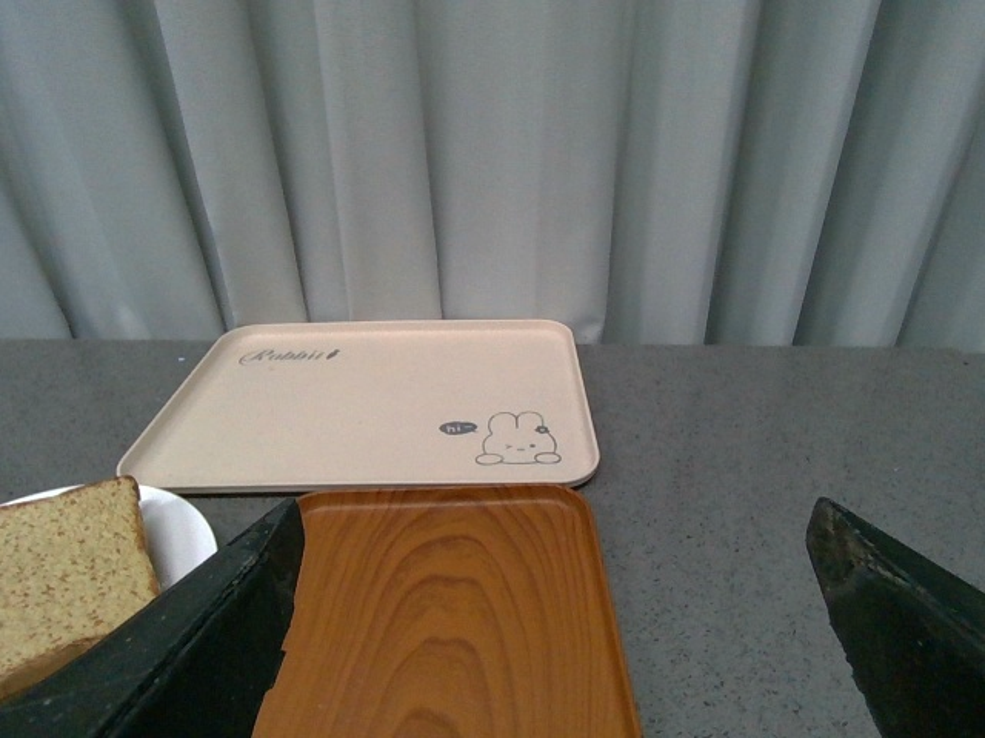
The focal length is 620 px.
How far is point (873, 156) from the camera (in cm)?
57.1
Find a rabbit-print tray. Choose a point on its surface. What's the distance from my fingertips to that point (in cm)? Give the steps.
Where the fingertips would meet: pixel (541, 513), depth ≈ 10.0 cm
Rabbit-print tray: pixel (370, 398), depth ≈ 56.3 cm
Ahead = object depth - fingertip depth = 56.3 - 10.0 = 46.3 cm
Right of the fingertips ≈ -12.1 cm
Down from the fingertips ≈ -0.1 cm
Straight-line distance = √(ahead² + right² + down²) = √(46.3² + (-12.1)² + (-0.1)²) = 47.9 cm
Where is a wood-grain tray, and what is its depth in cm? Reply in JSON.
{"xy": [447, 614], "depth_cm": 36.5}
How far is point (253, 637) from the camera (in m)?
0.082
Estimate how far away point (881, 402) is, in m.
0.556
